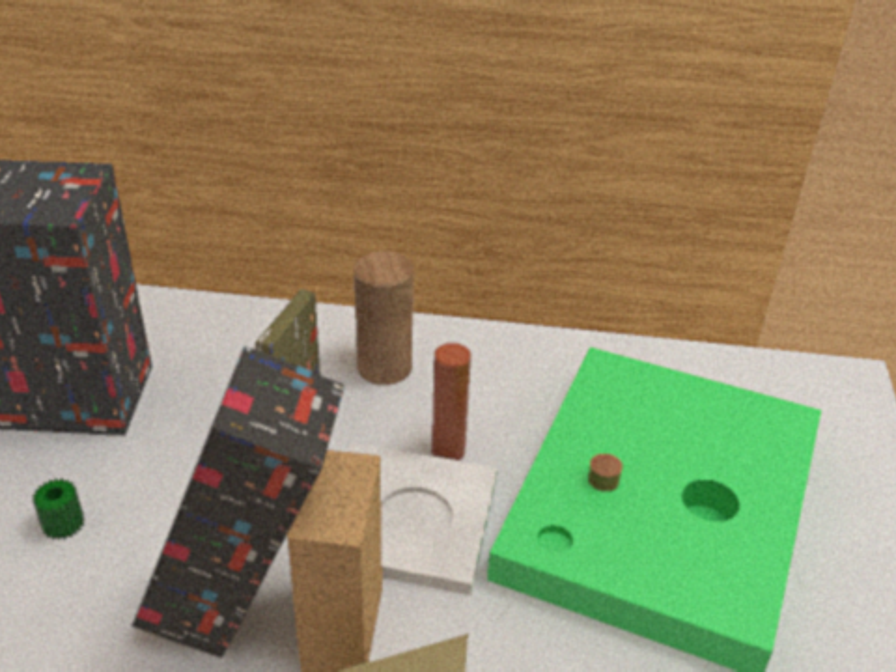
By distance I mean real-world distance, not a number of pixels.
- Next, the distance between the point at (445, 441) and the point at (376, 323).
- 8.1 cm
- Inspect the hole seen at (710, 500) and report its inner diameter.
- 2.9 cm
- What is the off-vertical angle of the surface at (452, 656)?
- 0°
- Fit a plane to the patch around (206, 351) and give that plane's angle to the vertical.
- 90°
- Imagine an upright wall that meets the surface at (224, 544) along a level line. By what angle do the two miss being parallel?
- 0°
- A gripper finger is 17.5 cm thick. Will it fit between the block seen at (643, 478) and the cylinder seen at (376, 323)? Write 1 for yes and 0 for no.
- 0
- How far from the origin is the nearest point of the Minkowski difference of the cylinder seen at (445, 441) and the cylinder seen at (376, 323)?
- 5.4 cm
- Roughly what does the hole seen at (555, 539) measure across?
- 1.8 cm
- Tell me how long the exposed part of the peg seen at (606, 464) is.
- 1.2 cm
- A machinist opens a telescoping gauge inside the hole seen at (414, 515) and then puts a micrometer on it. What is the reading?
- 4.0 cm
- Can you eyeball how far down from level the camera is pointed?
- 39°
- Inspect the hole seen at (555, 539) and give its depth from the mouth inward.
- 0.6 cm
